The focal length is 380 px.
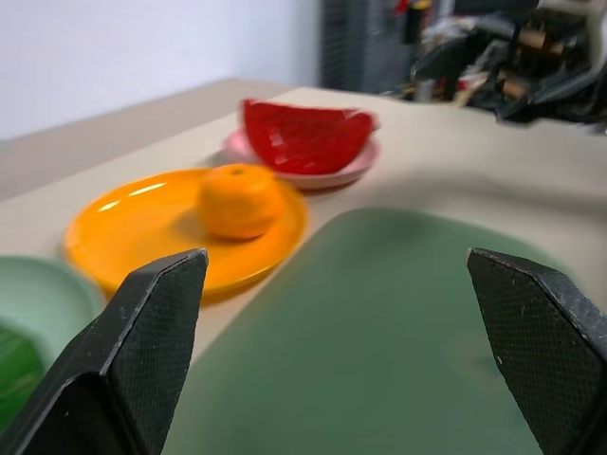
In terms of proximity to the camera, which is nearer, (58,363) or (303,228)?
(58,363)

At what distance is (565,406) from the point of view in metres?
0.07

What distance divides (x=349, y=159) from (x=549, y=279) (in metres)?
0.35

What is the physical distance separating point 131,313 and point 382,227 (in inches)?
11.79

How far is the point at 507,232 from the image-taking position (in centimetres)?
34.0

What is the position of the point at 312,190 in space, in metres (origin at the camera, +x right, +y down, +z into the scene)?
(0.010, -0.043, 0.419)

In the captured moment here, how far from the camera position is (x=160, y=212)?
13.95 inches

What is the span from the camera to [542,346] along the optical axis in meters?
0.07

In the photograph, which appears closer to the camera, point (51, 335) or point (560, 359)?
point (560, 359)

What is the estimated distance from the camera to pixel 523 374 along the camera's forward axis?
77mm

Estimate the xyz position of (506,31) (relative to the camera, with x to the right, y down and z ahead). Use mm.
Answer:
(146, -141, 264)

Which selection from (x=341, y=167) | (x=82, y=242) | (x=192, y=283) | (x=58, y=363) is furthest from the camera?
(x=341, y=167)

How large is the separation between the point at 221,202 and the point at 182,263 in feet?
0.72

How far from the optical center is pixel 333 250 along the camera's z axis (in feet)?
1.03

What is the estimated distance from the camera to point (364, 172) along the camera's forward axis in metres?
0.43

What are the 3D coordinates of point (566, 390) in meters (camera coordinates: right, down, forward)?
(0.046, 0.028, 0.064)

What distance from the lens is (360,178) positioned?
0.45 m

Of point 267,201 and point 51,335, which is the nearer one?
point 51,335

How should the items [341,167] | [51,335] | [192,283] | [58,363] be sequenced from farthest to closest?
[341,167], [51,335], [192,283], [58,363]

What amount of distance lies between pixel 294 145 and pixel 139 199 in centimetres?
17.3

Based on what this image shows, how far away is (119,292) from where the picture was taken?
71mm

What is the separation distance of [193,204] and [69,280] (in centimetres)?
14.2

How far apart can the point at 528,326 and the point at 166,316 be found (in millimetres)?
73
